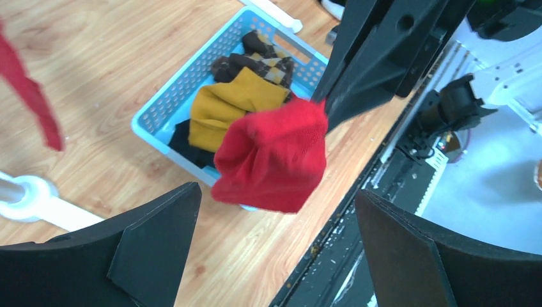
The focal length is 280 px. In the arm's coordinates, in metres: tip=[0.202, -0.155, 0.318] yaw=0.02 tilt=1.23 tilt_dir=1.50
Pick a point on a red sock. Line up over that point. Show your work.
Red sock: pixel (270, 157)
Where the gripper would land: (262, 201)
Gap right in the image ≈ -0.005 m, after correcting for the viewing angle (in raw pixels, the point is right of the landing spot)
Gap up in the image ≈ 0.016 m
Image right, in the arm's axes = (cos(yaw), sin(yaw)) = (cos(0.02), sin(0.02)) = (1.000, 0.020)
Image up, in the arm's axes = (-sin(yaw), cos(yaw)) = (-0.020, 1.000)
Move = gap right × image right + gap up × image up = -0.005 × (1.000, 0.020) + 0.016 × (-0.020, 1.000) = (-0.005, 0.016) m
Target = tip + move = (0.202, -0.155) + (-0.005, 0.016) = (0.197, -0.139) m
Length of the move = √((-0.005)² + 0.016²) = 0.017 m
Lined up already (within 0.02 m)? 0.017 < 0.02, so yes
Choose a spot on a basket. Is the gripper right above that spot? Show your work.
Basket: pixel (166, 110)
Where the gripper would land: (262, 201)
Gap right in the image ≈ -0.110 m
Gap up in the image ≈ 0.176 m
Image right, in the arm's axes = (cos(yaw), sin(yaw)) = (cos(0.02), sin(0.02)) = (1.000, 0.020)
Image up, in the arm's axes = (-sin(yaw), cos(yaw)) = (-0.020, 1.000)
Move = gap right × image right + gap up × image up = -0.110 × (1.000, 0.020) + 0.176 × (-0.020, 1.000) = (-0.114, 0.174) m
Target = tip + move = (0.202, -0.155) + (-0.114, 0.174) = (0.088, 0.019) m
Length of the move = √((-0.114)² + 0.174²) = 0.208 m
Lined up (within 0.02 m)? 0.208 ≥ 0.02, so no
